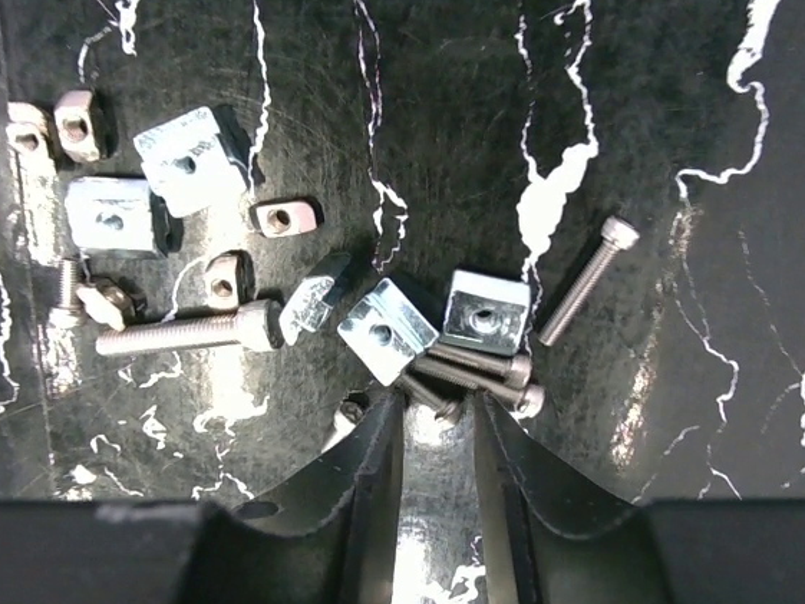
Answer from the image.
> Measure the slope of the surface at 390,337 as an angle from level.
19 degrees
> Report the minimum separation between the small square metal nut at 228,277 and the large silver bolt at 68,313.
0.032 m
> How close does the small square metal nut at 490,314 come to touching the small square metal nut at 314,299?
0.024 m
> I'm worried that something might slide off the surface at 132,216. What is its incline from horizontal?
9 degrees
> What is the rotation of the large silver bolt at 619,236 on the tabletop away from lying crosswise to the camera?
60 degrees
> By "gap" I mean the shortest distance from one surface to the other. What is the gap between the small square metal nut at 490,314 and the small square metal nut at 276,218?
0.035 m
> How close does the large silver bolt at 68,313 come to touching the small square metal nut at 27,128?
0.022 m
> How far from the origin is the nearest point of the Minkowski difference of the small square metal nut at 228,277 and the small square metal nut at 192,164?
0.011 m
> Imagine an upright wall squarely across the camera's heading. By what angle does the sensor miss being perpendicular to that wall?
20 degrees
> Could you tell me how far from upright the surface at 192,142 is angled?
83 degrees
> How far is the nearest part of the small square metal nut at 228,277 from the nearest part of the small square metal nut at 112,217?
0.010 m
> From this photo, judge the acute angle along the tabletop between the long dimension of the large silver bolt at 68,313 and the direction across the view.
89 degrees
